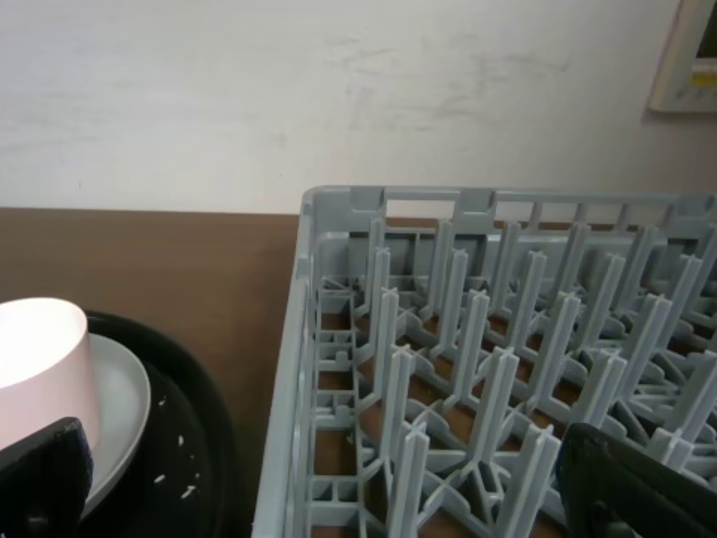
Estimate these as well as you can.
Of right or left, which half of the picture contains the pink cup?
Left.
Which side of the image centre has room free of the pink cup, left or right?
Right.
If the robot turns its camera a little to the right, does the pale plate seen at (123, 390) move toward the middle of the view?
No.
